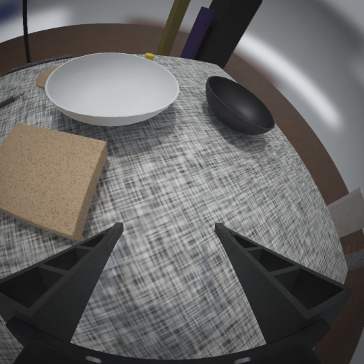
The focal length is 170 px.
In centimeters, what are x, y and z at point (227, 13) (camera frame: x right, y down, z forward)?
(45.5, -150.8, 95.2)

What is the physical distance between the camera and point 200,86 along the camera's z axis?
35.7 centimetres

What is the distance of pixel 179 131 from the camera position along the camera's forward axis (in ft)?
0.817

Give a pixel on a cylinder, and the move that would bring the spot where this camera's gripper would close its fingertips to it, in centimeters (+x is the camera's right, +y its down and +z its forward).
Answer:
(149,56), offset (-5.9, -32.8, 17.4)

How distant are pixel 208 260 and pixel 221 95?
12.80 inches

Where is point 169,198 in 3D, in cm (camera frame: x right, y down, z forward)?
(-1.4, 1.9, 19.0)

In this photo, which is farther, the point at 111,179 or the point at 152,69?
the point at 152,69

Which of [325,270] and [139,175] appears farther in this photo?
[325,270]

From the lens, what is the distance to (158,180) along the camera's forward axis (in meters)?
0.196

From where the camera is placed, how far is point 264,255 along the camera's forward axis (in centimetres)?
8.2

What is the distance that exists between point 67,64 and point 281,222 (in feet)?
1.408

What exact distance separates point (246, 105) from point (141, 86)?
0.771ft

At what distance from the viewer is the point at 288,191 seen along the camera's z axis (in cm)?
28.8

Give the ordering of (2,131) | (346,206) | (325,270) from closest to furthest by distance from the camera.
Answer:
1. (2,131)
2. (325,270)
3. (346,206)

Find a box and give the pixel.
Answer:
(44, 178)

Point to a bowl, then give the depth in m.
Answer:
(111, 89), 0.241 m

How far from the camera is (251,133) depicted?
268mm

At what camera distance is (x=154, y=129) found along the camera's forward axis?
23.3cm

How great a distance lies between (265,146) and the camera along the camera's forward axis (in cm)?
32.7

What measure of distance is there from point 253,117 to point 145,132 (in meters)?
0.249
